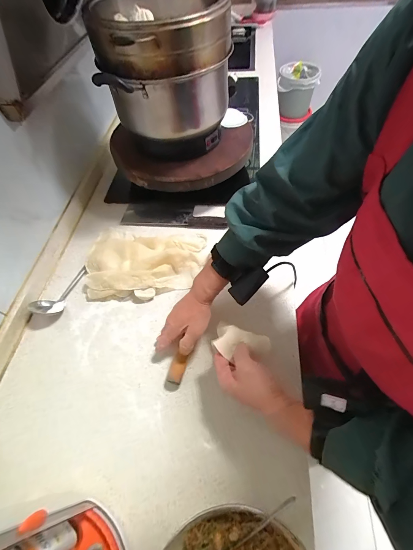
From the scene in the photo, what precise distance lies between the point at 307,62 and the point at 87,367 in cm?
167.5

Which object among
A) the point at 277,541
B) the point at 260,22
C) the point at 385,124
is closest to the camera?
the point at 385,124

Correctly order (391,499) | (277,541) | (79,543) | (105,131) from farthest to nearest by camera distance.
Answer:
1. (105,131)
2. (79,543)
3. (277,541)
4. (391,499)

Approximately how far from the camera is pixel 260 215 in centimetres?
37.7

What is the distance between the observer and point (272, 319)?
54.2cm

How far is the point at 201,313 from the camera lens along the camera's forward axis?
459mm

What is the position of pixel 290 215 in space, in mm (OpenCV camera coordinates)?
(115, -82, 353)

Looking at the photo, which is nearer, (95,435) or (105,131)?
(95,435)

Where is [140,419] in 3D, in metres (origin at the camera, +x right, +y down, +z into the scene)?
(-0.112, 0.246, 0.470)

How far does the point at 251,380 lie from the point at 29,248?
565 millimetres

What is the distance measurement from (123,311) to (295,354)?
356 mm

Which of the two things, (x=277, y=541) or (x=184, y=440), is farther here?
(x=184, y=440)

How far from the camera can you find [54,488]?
431mm

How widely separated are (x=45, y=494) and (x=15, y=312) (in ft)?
1.021

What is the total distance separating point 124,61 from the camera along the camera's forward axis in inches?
16.45

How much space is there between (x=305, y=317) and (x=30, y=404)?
22.39 inches

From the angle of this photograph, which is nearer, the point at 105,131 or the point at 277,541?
the point at 277,541

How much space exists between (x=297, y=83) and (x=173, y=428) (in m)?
1.619

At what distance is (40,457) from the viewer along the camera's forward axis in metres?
0.453

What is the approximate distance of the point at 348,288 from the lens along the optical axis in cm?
30.0

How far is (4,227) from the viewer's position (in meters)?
0.541

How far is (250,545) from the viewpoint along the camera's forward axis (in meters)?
0.334

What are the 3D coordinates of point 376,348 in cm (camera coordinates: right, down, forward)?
(16.9, 7.3, 26.4)
